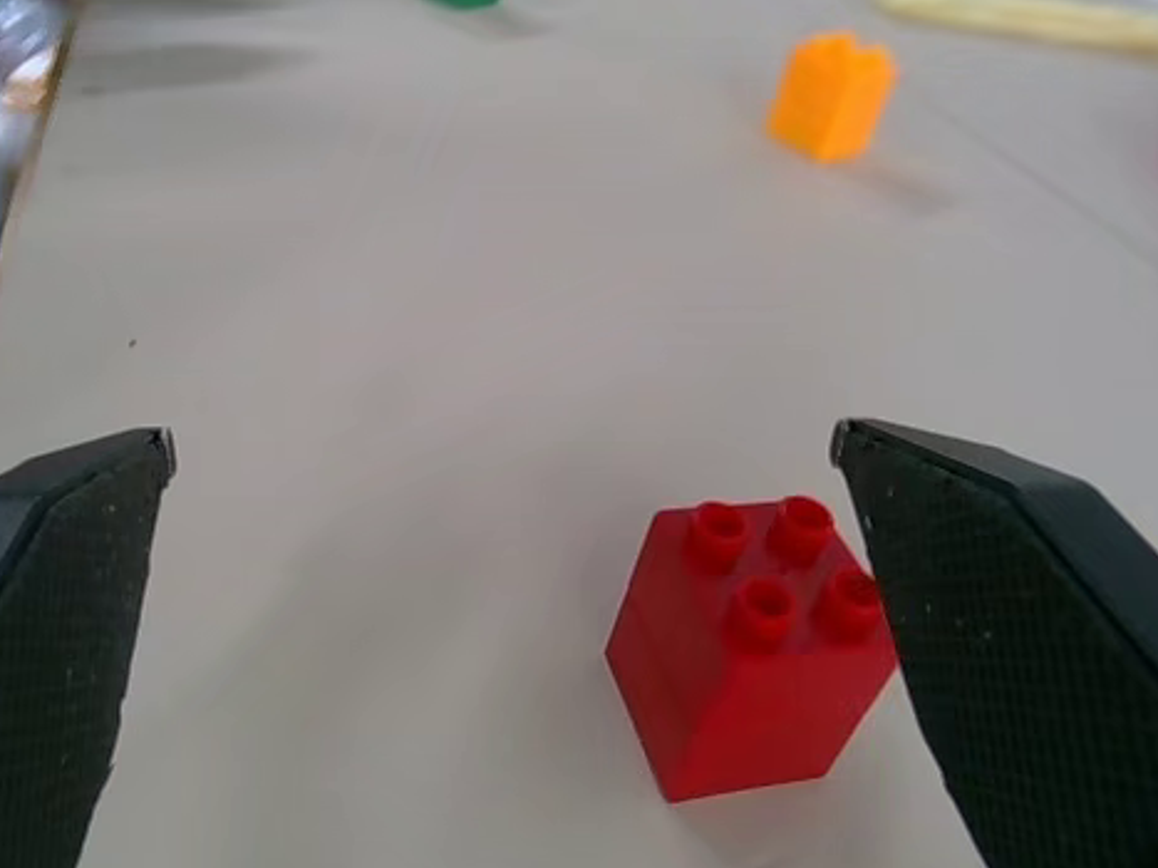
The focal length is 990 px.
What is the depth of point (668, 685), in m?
0.159
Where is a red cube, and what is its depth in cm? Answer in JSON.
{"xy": [752, 655], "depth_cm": 14.1}
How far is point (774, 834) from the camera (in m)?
0.158
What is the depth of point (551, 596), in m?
0.192
